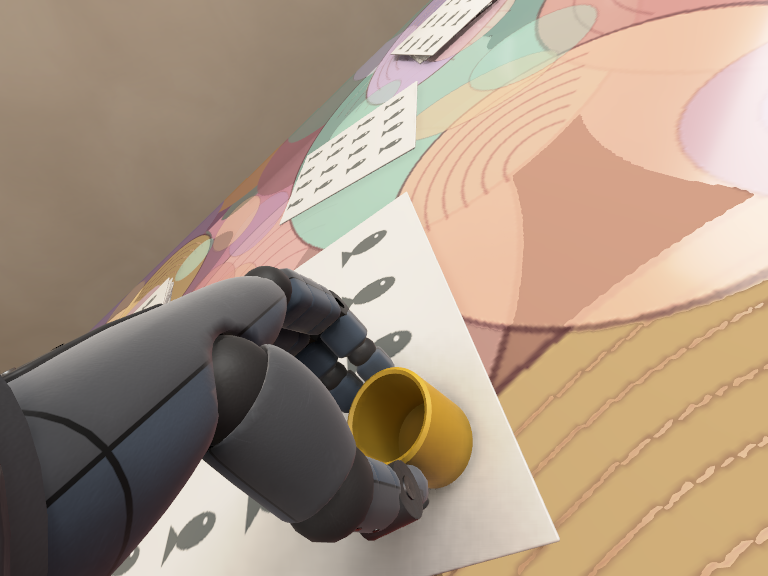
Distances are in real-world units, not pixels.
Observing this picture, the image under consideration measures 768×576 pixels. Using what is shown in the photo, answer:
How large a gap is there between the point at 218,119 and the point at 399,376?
3.895 feet

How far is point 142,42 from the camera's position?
0.883 meters

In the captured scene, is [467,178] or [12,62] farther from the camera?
[12,62]

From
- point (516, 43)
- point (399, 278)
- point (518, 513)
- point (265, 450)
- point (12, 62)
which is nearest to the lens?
point (265, 450)

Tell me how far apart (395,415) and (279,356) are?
111mm

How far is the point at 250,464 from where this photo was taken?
65 millimetres

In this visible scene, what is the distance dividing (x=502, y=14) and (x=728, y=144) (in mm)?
383

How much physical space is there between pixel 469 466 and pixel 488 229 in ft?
0.482

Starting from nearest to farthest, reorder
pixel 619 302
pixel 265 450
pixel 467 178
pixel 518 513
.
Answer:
1. pixel 265 450
2. pixel 518 513
3. pixel 619 302
4. pixel 467 178

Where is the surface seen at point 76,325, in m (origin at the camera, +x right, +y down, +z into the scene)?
(-1.164, 0.142, 1.225)

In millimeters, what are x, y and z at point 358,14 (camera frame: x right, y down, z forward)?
(-80, -857, 1014)

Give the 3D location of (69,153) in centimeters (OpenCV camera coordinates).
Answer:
(-92.7, -39.7, 95.4)

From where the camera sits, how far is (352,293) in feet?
0.881

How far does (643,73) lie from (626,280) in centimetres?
16.9

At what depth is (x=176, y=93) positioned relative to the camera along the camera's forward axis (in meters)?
0.965

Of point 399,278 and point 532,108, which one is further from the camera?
point 532,108

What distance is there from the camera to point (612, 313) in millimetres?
149

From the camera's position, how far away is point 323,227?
0.374 m

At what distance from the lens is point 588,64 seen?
26.0 cm

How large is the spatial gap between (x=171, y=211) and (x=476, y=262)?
1243 mm

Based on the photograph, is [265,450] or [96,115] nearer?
[265,450]

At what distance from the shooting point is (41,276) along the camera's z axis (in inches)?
43.26

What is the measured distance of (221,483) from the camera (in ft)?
0.763
